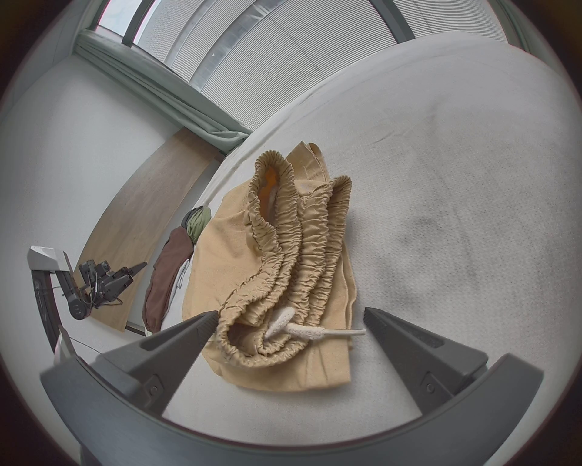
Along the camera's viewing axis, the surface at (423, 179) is 8.7 cm out.
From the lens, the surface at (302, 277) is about 9.0 cm away.
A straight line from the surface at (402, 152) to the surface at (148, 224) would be 113.8 cm long.
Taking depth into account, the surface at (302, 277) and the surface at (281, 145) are 34.9 cm apart.
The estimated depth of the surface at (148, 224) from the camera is 73.9 cm.
